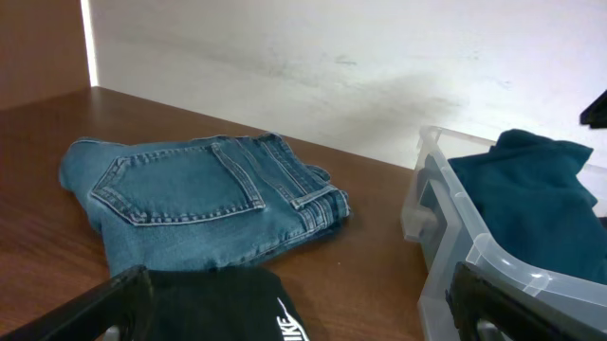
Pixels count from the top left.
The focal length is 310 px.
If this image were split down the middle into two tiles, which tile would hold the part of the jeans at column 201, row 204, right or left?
Left.
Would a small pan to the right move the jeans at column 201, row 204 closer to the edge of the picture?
Yes.
